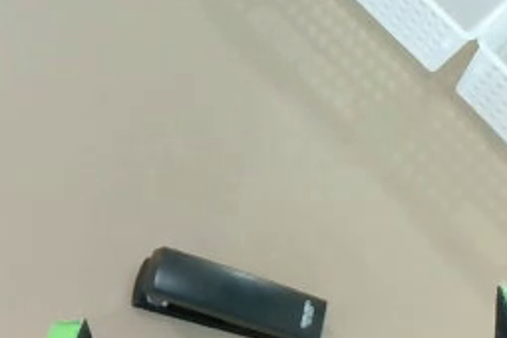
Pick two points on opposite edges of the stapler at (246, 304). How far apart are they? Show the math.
Real size ≈ 11.7 cm
Edge pixels: (137, 273), (322, 326)
Size in the image = √((322 - 137)² + (326 - 273)²) = 192 px
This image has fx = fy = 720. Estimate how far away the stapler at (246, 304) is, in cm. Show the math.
Distance = focal length × real size / size in the image = 720 × 11.7 / 192 = 43.9 cm
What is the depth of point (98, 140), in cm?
49.4
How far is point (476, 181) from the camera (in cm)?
52.3
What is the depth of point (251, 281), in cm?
42.1
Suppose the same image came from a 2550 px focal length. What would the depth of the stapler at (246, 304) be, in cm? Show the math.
Distance = focal length × real size / size in the image = 2550 × 11.7 / 192 = 155.4 cm
